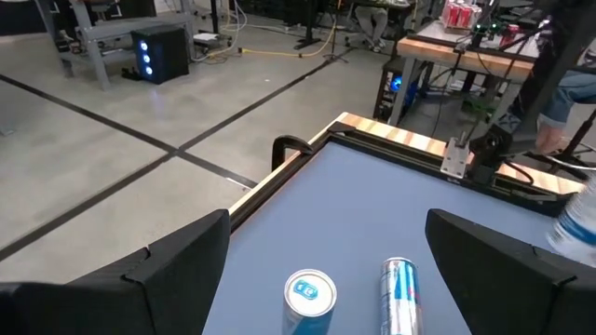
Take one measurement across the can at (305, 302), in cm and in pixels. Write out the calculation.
True size ≈ 4.8 cm
Opposite edges: (284, 301), (334, 304)
Size in the image = √((334 - 284)² + (304 - 301)²) = 50 px
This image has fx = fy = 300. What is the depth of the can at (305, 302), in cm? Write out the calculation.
Depth = focal length · true size / size in the image = 300 · 4.8 / 50 = 28.8 cm
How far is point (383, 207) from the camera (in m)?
0.613
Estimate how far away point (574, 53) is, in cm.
48.5
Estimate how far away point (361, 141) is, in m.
0.800
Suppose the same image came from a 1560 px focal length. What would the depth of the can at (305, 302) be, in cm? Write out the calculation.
Depth = focal length · true size / size in the image = 1560 · 4.8 / 50 = 149.8 cm
